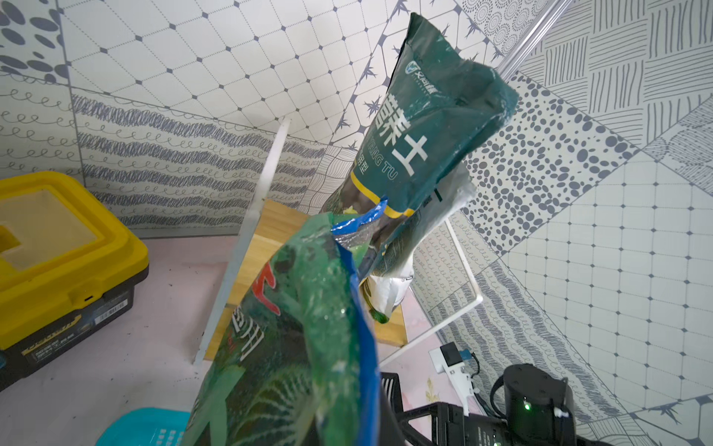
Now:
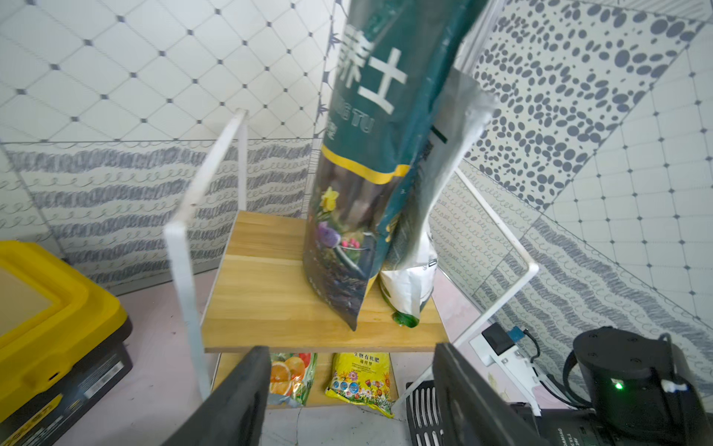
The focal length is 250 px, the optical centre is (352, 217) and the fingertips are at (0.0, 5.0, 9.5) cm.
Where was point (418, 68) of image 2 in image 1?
[436, 156]
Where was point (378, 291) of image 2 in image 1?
[361, 290]
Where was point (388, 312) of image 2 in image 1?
[366, 307]
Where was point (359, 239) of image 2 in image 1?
[364, 249]
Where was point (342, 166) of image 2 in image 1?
[365, 195]
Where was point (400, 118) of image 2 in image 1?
[417, 182]
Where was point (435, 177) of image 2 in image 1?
[428, 222]
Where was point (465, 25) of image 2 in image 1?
[470, 147]
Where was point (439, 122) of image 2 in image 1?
[440, 187]
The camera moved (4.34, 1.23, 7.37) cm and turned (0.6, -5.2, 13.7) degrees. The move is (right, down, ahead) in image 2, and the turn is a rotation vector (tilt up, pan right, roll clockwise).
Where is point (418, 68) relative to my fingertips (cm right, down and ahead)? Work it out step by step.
Match in image 1: (436, 156)
Lens distortion: small
Corrected for the turn = (436, 156) rotated by (-0.6, 5.2, -13.7) degrees = (444, 135)
Shift in y = 135 - 68 = 67 px
Pixels from centre = 135 - 217 = -82 px
Depth = (focal length × move down - pixels from centre × move ahead) / shift = (250 × 1.23 - (-82) × 7.37) / 67 = (307.5 - (-604.34)) / 67 = 911.84 / 67 = 13.6 cm
Right of the camera ≈ 3.6 cm
Down from the camera ≈ -7.6 cm
Offset = (right, down, depth) - fingertips = (3.6, -7.6, 13.6) - (0.0, 5.0, 9.5) = (3.6, -12.6, 4.1) cm
If I closed now, would that point be between the fingertips? no
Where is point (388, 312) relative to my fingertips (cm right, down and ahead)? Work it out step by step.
Match in image 1: (366, 307)
Lens distortion: small, but non-square pixels can throw off triangulation
Depth by eye ≈ 32.7 cm
Right of the camera ≈ 4.8 cm
Down from the camera ≈ 11.6 cm
Offset = (right, down, depth) - fingertips = (4.8, 11.6, 32.7) - (0.0, 5.0, 9.5) = (4.8, 6.6, 23.2) cm
If I closed now, would that point be between the fingertips? no
